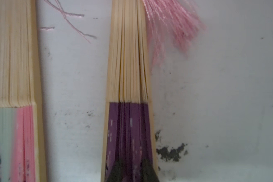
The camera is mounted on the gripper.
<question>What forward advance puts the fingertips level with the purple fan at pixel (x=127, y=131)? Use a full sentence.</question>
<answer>Along where the gripper points, the separation between its tips and the purple fan at pixel (x=127, y=131) is 6 mm.</answer>
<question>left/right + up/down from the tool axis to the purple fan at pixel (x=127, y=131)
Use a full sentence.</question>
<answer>The planar move that aligns the end effector with the purple fan at pixel (x=127, y=131) is 3 mm to the left and 24 mm up.</answer>
